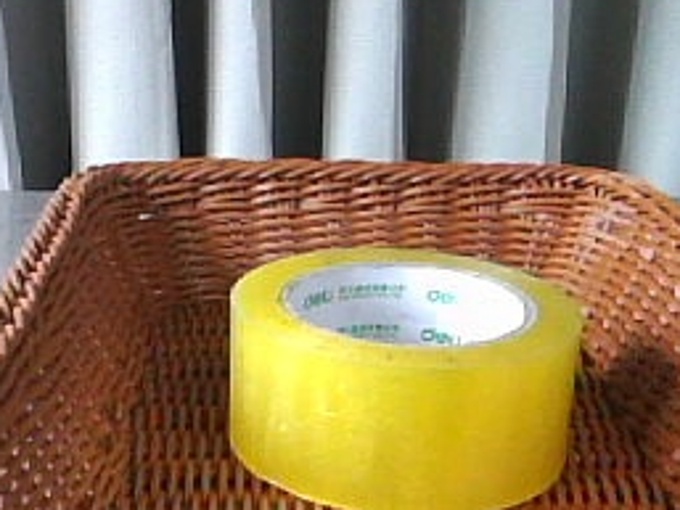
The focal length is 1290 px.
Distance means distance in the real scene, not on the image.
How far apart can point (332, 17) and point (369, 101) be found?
0.05 meters

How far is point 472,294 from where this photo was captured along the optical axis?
1.415 ft

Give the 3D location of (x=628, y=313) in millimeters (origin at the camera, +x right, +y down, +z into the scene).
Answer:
(108, 22, 491)

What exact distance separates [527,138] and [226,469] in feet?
1.39

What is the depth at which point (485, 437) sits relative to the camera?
0.37m

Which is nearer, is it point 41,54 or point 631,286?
point 631,286

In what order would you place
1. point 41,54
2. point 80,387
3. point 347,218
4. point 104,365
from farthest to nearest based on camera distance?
point 41,54
point 347,218
point 104,365
point 80,387

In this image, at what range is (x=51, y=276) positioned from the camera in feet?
1.36

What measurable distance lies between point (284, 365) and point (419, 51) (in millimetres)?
443

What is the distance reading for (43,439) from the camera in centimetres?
35.3

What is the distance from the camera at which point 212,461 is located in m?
0.41

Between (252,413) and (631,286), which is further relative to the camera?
(631,286)

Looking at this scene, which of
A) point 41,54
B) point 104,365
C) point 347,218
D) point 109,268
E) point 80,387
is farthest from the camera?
point 41,54

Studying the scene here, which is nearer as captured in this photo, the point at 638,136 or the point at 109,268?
the point at 109,268

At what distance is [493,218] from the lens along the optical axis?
55.9 centimetres

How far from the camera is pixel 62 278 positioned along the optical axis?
428 mm

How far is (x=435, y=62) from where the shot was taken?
2.585 feet

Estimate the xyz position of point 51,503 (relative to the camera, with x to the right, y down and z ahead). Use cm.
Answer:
(-7.7, 6.6, 34.1)

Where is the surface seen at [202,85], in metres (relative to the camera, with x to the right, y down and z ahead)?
(-0.082, -0.101, 0.781)

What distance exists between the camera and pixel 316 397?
0.37m

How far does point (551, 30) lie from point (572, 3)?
3.0 centimetres

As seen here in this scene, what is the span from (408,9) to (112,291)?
0.34 m

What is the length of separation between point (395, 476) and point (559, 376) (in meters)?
0.06
